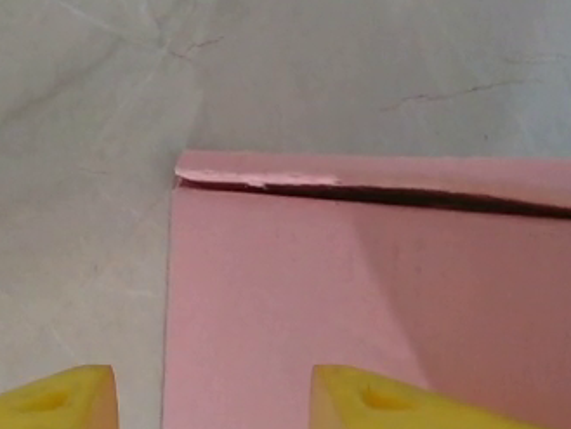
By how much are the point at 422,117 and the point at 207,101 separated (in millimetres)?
70

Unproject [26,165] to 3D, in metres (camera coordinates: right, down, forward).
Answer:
(-0.050, -0.009, 0.127)

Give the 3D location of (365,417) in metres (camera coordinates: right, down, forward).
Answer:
(0.008, 0.022, 0.077)

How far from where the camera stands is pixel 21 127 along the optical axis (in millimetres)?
126

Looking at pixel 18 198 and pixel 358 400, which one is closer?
pixel 358 400

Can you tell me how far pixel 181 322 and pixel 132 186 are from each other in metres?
0.030

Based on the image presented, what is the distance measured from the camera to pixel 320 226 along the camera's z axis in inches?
4.35

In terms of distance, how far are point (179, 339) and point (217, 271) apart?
21mm

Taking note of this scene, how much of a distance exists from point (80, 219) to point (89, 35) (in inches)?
1.48

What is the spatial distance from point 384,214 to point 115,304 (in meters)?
0.066

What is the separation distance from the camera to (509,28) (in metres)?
0.216

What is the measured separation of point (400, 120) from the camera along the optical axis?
18.9 centimetres

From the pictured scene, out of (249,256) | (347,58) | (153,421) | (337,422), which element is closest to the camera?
(337,422)

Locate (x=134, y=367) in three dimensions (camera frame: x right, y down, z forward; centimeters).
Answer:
(-3.2, 3.2, 14.5)

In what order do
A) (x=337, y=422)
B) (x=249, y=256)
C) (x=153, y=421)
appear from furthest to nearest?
(x=153, y=421)
(x=249, y=256)
(x=337, y=422)

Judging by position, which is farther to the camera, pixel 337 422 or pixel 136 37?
pixel 136 37

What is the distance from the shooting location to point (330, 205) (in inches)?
4.30

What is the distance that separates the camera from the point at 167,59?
144 mm

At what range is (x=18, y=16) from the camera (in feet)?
0.405

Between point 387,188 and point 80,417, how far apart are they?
5.2 centimetres

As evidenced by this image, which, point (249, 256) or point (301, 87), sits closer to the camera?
point (249, 256)

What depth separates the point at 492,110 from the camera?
0.700 feet

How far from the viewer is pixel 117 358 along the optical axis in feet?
0.467
